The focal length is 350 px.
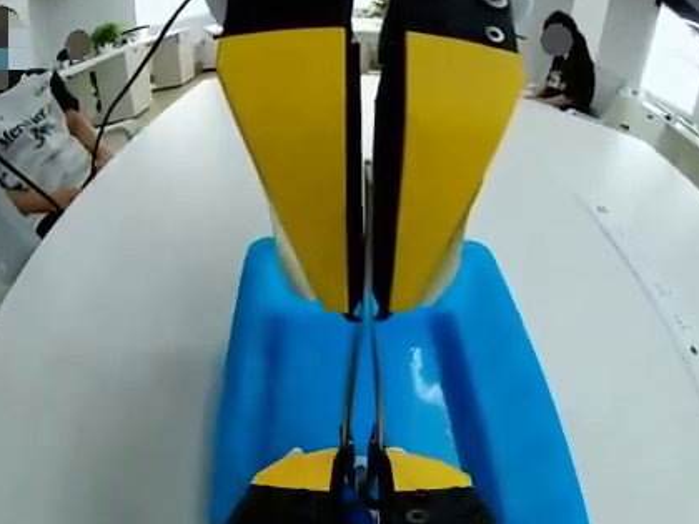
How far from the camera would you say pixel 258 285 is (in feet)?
0.54

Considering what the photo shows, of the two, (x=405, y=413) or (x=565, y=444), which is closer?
(x=565, y=444)

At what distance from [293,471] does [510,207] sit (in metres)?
0.30

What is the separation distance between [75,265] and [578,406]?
14.67 inches

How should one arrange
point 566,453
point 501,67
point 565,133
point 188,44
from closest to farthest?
point 501,67 < point 566,453 < point 565,133 < point 188,44

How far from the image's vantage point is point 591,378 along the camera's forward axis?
0.17 meters

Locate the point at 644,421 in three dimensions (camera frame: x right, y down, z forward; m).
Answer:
(0.189, 0.098, 0.147)

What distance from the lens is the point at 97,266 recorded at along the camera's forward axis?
224 millimetres

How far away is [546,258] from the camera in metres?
0.26

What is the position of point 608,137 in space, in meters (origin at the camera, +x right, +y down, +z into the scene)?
(0.593, -0.309, 0.621)

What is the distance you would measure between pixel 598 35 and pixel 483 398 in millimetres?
4324

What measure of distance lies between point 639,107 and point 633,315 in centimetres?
329.5

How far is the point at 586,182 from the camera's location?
38.8 centimetres

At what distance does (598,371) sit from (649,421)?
5.5 cm

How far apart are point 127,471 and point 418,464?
140 millimetres

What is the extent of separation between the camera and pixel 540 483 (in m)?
0.10

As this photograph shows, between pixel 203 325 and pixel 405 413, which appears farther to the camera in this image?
pixel 203 325

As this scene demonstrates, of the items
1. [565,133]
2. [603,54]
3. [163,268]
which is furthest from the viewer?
[603,54]

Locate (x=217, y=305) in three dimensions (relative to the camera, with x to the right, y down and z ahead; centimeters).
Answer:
(-8.1, 2.5, 20.5)

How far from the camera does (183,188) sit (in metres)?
0.30

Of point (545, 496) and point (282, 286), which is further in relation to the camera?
point (282, 286)

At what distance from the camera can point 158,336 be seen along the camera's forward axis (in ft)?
0.60

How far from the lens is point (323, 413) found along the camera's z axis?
15.6cm
